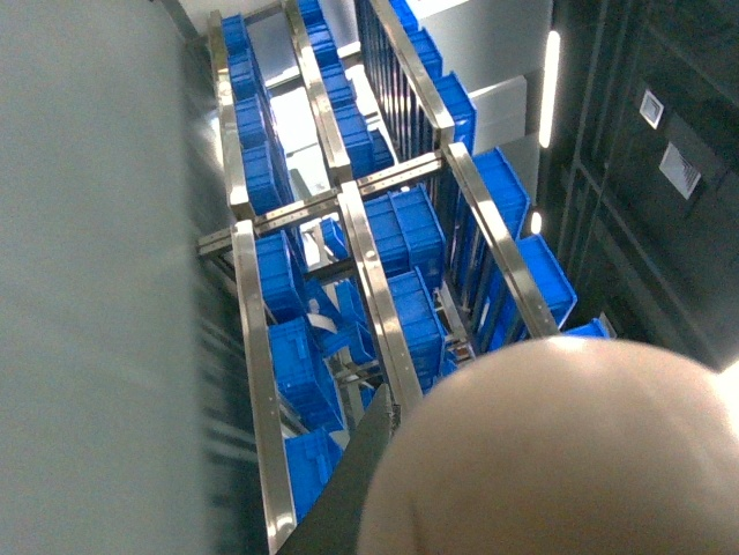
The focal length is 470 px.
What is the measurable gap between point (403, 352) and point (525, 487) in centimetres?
174.4

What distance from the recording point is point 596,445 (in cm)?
6.4

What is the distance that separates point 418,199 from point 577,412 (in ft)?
7.123

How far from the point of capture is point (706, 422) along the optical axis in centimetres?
6.5

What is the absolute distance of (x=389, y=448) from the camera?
0.084m

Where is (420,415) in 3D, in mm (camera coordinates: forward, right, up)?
(81, 7, -23)

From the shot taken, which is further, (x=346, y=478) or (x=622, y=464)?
(x=346, y=478)

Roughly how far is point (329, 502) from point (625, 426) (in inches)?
2.00

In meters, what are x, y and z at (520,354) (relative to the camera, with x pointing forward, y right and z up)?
(0.080, 0.024, -0.012)

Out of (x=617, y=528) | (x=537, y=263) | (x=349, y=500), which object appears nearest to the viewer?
(x=617, y=528)

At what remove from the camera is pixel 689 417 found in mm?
65

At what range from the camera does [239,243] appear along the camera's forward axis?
7.212ft

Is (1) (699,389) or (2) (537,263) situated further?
(2) (537,263)

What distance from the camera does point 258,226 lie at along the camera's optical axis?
2.420 m

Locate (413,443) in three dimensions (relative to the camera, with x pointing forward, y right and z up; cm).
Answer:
(7.8, 0.6, -2.6)

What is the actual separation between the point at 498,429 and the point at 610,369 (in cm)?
2.0

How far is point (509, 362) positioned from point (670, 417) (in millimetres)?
24

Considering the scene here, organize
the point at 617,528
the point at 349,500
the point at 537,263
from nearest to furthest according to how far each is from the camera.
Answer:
the point at 617,528
the point at 349,500
the point at 537,263

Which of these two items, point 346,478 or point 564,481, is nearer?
point 564,481

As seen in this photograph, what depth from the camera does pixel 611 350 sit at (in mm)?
76

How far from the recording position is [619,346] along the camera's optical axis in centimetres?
7.7

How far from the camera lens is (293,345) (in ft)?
6.619

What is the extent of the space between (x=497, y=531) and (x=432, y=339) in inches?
70.49
